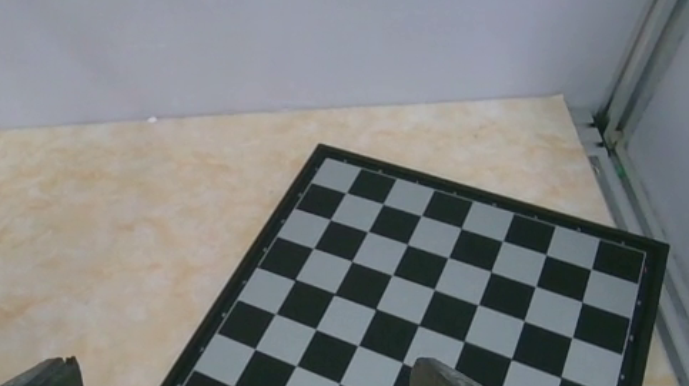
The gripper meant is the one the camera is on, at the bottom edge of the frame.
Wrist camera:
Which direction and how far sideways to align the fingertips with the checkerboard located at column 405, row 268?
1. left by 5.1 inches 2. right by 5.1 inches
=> 2.
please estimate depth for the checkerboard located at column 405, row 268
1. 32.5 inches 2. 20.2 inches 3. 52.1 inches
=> 2.
